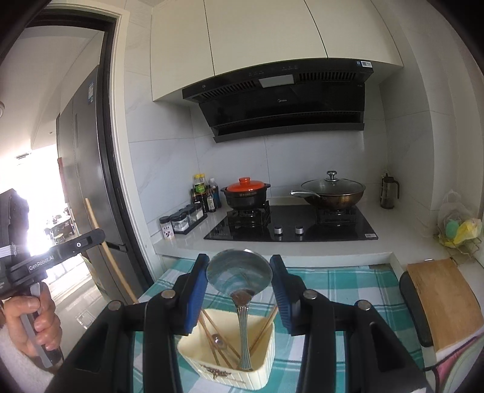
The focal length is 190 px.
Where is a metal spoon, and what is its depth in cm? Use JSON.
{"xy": [237, 273], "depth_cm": 11.2}
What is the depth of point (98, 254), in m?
1.08
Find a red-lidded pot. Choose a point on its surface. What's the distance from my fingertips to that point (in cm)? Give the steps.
Where the fingertips would meet: pixel (240, 260), depth ≈ 12.9 cm
Red-lidded pot: pixel (247, 194), depth ≈ 85.2 cm
Forward = object depth - fingertip depth = 85.2 - 12.9 = 72.3 cm
Right of the fingertips ≈ 4.2 cm
Down from the fingertips ≈ -10.3 cm
Total distance = √(forward² + right² + down²) = √(72.3² + 4.2² + (-10.3)²) = 73.2 cm
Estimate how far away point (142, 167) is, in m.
0.78
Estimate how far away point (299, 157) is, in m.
1.04
